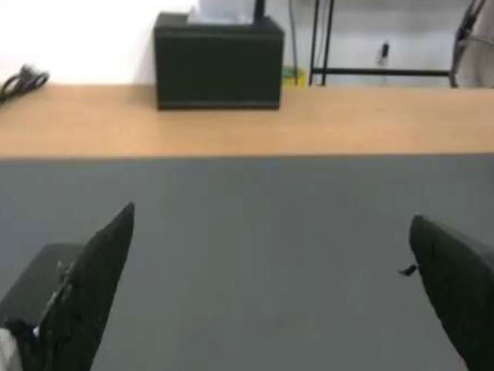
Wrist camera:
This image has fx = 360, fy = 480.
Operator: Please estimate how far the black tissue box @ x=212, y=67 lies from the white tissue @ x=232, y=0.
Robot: The straight-line distance between the black tissue box @ x=212, y=67 and the white tissue @ x=232, y=0 is 3.3 inches.
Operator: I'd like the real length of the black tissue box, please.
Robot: The estimate for the length of the black tissue box is 7.8 inches.
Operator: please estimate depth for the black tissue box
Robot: The estimated depth of the black tissue box from the camera is 22.3 inches.
